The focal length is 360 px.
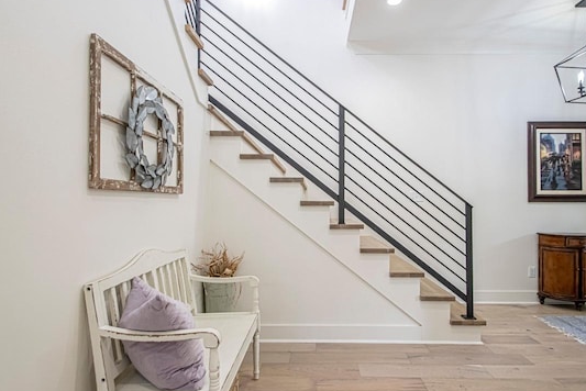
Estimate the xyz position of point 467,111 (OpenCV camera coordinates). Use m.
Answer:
(2.11, -1.01, 4.21)

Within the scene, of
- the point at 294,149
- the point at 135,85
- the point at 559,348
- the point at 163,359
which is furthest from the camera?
the point at 294,149

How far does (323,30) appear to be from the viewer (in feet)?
13.9

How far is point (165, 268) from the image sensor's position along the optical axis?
2.15 meters

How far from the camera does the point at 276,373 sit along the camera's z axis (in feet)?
8.11

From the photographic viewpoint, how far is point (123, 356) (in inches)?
63.1

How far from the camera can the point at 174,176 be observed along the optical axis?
7.91 feet

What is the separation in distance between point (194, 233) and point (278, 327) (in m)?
1.08

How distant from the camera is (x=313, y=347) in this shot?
289 centimetres

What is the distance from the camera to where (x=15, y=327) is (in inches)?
44.1

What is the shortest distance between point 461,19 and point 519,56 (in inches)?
46.0

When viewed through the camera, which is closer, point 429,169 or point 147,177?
point 147,177

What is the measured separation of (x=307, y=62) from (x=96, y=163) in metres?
3.23

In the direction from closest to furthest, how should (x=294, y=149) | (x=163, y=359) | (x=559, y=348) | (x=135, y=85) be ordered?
(x=163, y=359) < (x=135, y=85) < (x=559, y=348) < (x=294, y=149)

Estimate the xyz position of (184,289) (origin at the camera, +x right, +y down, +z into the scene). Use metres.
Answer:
(-0.70, 0.61, 2.33)

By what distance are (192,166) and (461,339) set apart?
264 centimetres

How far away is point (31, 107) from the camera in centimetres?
120

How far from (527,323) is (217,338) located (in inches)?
134

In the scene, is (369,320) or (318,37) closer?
(369,320)

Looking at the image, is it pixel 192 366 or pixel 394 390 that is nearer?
pixel 192 366

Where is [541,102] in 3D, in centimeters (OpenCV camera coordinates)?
(300, -112, 416)

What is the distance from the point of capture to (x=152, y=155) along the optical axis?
210cm

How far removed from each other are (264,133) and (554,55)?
11.8ft
